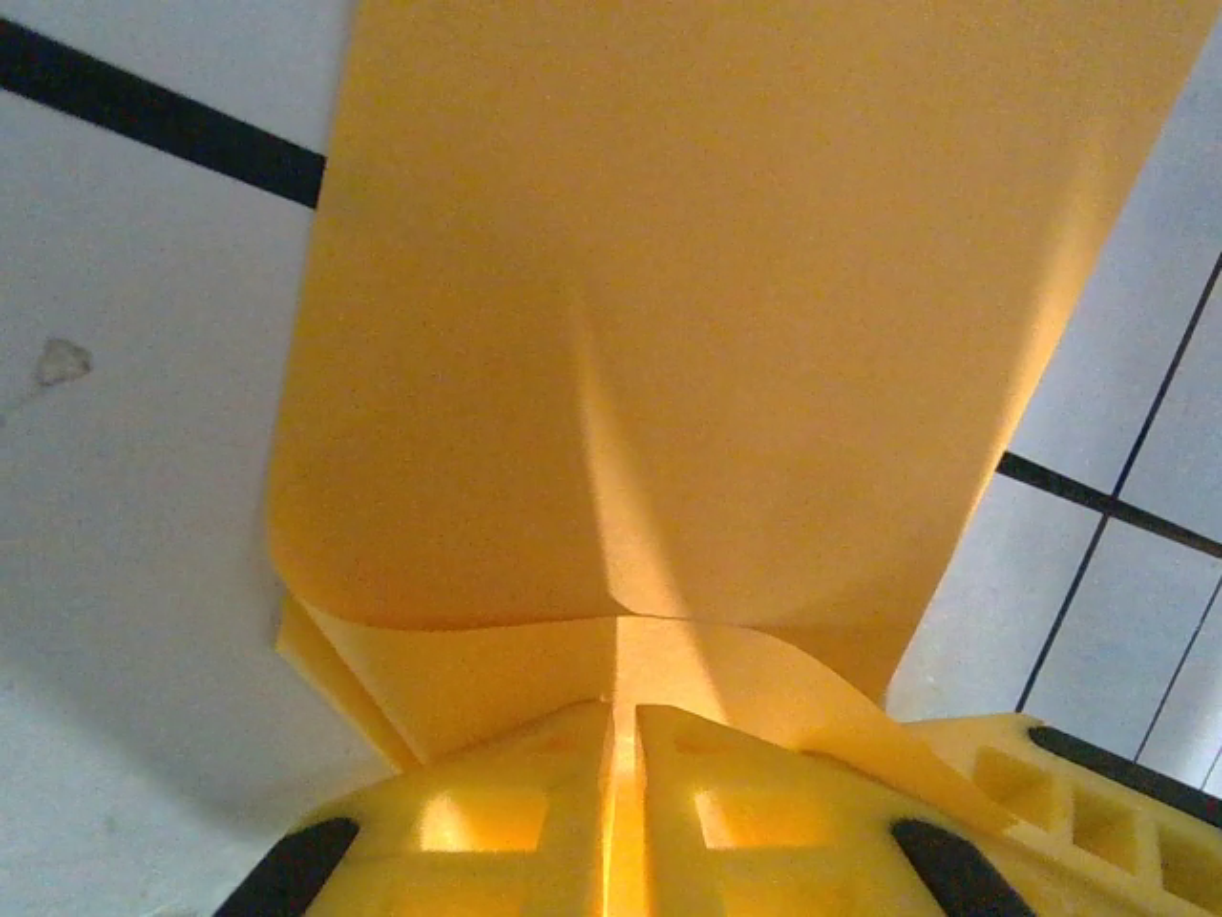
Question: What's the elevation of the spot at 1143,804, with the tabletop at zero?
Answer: 1.4 inches

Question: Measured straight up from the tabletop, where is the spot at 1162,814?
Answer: 1.5 inches

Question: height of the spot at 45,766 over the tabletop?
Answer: 0.0 inches

